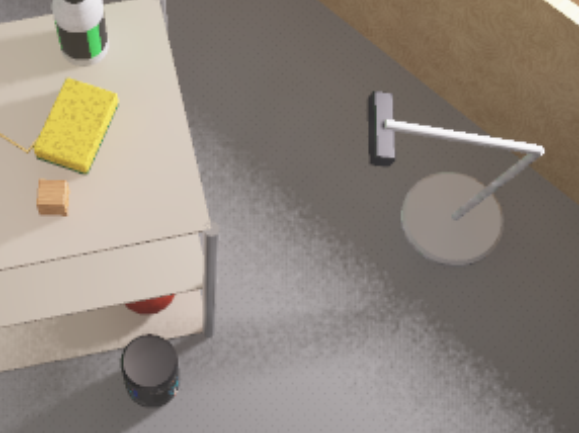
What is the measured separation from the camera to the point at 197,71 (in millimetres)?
1713

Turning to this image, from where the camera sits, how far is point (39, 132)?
1.226m

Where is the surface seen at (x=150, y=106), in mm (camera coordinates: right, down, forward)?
(-155, -124, 1248)

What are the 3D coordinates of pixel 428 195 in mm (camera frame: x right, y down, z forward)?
(197, -31, 1643)

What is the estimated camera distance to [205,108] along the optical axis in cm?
169.1

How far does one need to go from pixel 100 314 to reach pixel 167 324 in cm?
9.5

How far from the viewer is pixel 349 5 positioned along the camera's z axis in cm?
172.2

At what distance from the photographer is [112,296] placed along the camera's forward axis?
1.362 metres

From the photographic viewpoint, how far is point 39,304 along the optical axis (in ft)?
4.430

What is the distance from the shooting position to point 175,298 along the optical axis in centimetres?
156.8

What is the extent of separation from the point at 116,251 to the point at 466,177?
1.813ft

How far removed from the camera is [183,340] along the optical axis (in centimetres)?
155.2

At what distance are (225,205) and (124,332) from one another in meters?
0.241

